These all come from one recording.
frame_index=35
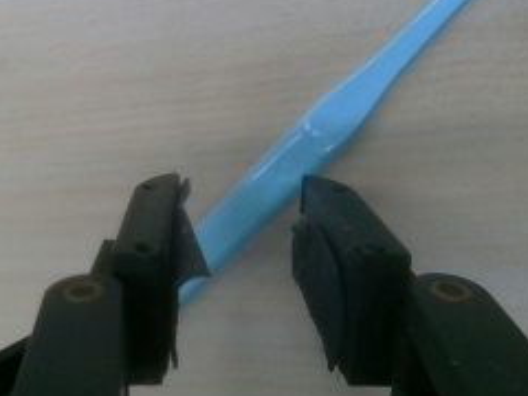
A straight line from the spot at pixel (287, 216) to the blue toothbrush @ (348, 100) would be 33mm long.
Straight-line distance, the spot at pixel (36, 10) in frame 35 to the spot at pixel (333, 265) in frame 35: 108mm.
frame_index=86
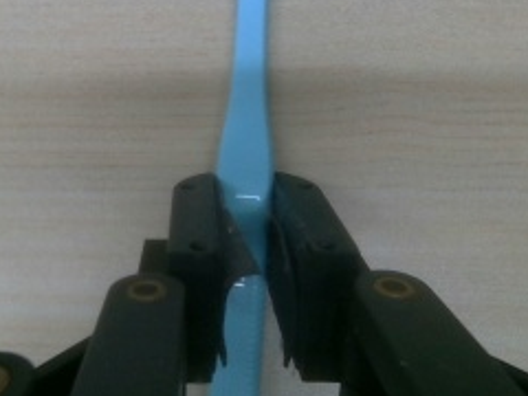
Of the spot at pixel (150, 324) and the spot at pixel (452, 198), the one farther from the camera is the spot at pixel (452, 198).
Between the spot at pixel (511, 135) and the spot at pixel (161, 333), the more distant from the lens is the spot at pixel (511, 135).
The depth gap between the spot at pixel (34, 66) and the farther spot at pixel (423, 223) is 24mm.
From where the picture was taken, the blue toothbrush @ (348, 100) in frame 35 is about 124mm away.
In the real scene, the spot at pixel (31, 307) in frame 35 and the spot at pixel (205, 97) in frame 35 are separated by 94mm, point to point.
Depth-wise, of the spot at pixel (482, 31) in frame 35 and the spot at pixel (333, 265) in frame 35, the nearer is the spot at pixel (333, 265) in frame 35.
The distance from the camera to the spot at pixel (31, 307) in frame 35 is 155mm.
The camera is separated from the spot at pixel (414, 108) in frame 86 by 122mm.
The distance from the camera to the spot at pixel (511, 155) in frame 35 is 126mm.
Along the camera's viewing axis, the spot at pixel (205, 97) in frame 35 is 129mm out.
